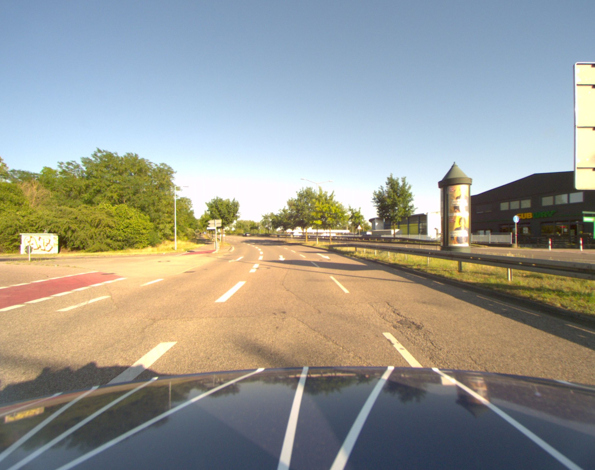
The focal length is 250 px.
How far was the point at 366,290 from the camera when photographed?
7551mm

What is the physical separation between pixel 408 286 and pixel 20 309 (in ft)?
34.8

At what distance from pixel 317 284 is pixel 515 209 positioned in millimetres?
34369

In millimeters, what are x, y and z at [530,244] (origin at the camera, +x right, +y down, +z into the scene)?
(25549, 1031, 26506)

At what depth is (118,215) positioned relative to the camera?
30.5 m

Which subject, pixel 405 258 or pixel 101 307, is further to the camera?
pixel 405 258

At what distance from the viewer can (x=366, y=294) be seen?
707 centimetres

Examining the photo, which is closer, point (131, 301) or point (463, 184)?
point (131, 301)

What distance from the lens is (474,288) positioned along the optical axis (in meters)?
6.48

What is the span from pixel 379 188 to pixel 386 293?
113ft

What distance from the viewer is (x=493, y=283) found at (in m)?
6.85

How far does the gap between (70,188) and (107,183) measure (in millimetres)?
6806

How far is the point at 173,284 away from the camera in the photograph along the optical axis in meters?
9.74

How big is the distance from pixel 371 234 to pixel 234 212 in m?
25.7

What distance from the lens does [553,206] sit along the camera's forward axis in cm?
2685

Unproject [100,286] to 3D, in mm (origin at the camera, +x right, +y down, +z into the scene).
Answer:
(-7185, 1909, 9473)

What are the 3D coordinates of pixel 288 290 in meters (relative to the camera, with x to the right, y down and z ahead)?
(-0.27, 1.80, 8.09)

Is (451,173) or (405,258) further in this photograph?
(451,173)

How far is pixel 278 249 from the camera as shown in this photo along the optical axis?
31.3 meters

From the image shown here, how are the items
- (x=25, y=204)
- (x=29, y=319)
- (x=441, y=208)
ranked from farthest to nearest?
(x=25, y=204) → (x=441, y=208) → (x=29, y=319)

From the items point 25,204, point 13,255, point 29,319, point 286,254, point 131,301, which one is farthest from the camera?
point 25,204

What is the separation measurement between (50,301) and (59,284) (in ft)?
11.5

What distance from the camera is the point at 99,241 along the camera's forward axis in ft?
95.7
